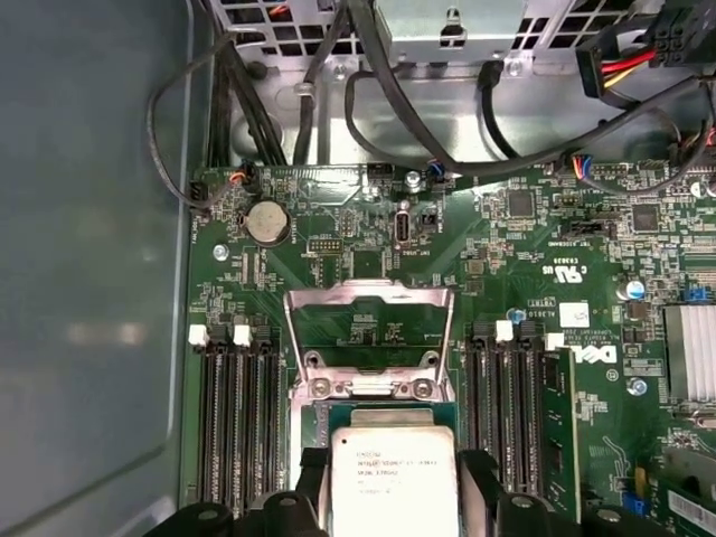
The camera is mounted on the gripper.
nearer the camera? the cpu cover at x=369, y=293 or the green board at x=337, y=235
The cpu cover.
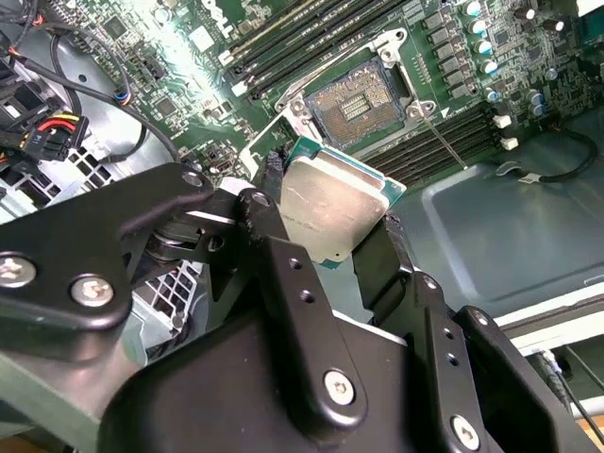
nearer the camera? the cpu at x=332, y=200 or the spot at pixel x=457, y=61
The cpu at x=332, y=200.
